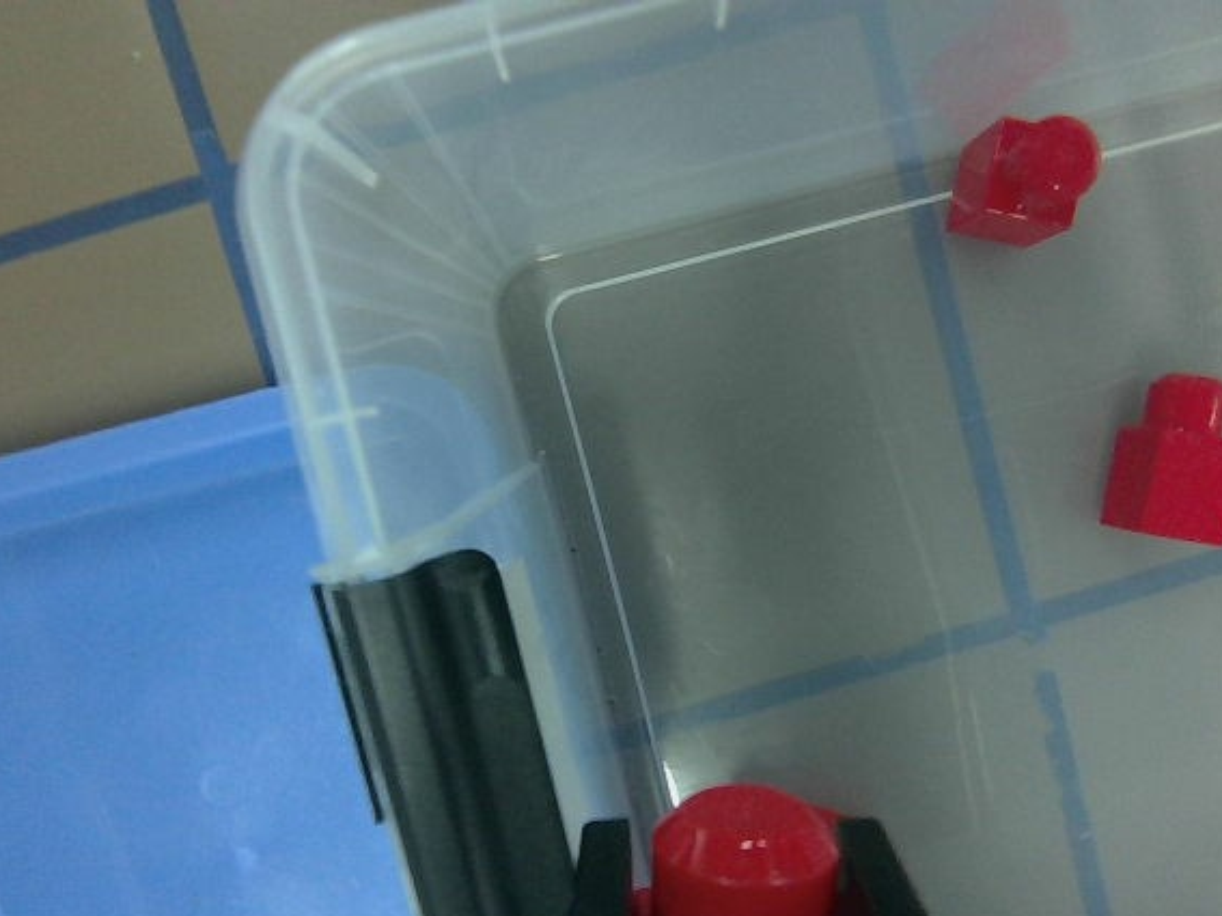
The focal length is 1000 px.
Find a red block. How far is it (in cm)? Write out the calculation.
Pixel: (1177, 473)
Endpoints: (1162, 535), (1195, 377)
Size in the image = √((1195 - 1162)² + (535 - 377)²) = 161 px
Actual size ≈ 5.7 cm
Depth = focal length × actual size / size in the image = 1000 × 5.7 / 161 = 35.4 cm
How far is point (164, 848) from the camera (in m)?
0.376
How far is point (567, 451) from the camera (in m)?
0.365
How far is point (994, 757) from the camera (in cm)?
38.4
